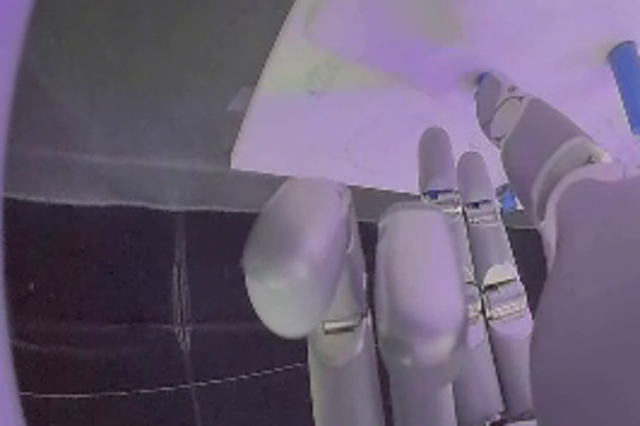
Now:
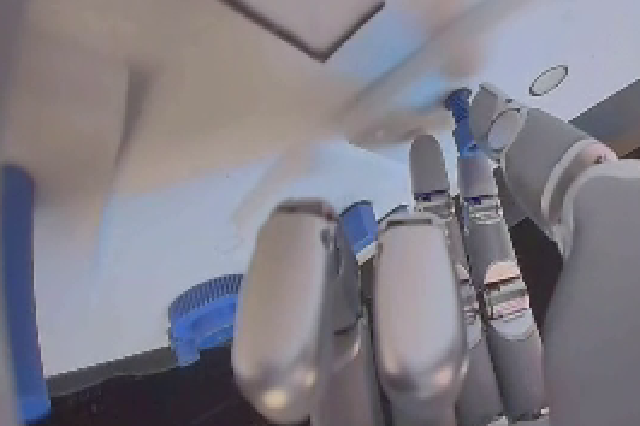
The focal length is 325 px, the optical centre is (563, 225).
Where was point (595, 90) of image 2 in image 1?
out of view
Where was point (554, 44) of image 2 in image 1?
out of view
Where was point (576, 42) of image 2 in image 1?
out of view
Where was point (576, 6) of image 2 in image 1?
out of view
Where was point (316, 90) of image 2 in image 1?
out of view
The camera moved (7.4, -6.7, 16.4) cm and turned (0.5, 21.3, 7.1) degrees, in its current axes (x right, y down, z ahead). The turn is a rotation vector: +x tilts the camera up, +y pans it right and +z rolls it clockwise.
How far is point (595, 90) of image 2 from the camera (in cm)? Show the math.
Match in image 1: out of view, so can't triangulate
Estimated depth ≈ 23.0 cm
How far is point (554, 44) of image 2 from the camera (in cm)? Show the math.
Match in image 1: out of view, so can't triangulate
Estimated depth ≈ 14.1 cm
